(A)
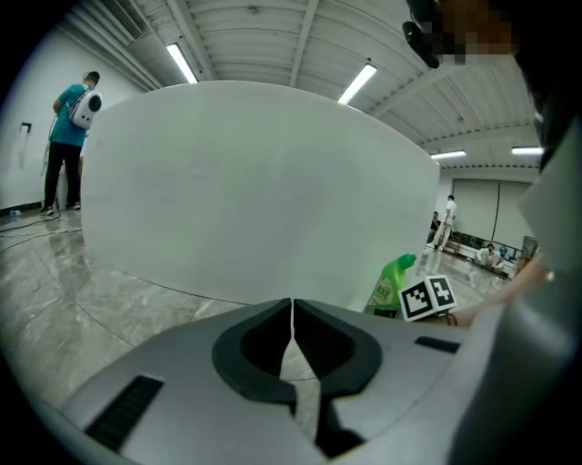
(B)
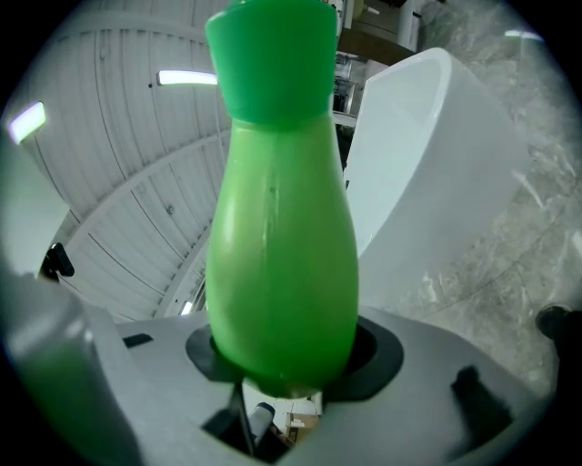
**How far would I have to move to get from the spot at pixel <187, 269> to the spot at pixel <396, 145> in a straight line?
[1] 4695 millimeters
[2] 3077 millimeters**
[2] 3077 millimeters

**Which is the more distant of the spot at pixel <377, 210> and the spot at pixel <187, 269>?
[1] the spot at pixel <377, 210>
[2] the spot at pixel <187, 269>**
[2] the spot at pixel <187, 269>

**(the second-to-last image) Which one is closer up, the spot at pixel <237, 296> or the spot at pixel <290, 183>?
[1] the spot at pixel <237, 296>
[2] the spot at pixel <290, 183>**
[2] the spot at pixel <290, 183>

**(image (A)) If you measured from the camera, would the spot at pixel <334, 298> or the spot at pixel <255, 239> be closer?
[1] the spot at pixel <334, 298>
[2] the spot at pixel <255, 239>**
[2] the spot at pixel <255, 239>

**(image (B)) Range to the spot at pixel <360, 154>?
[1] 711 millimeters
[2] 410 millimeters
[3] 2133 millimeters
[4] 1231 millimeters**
[1] 711 millimeters

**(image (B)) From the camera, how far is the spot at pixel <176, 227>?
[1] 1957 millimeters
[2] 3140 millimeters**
[1] 1957 millimeters

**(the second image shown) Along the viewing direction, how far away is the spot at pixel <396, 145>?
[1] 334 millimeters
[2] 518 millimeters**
[1] 334 millimeters

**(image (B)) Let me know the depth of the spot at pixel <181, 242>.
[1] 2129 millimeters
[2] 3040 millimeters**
[1] 2129 millimeters

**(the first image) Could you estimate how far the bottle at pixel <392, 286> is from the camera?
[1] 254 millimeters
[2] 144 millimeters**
[1] 254 millimeters

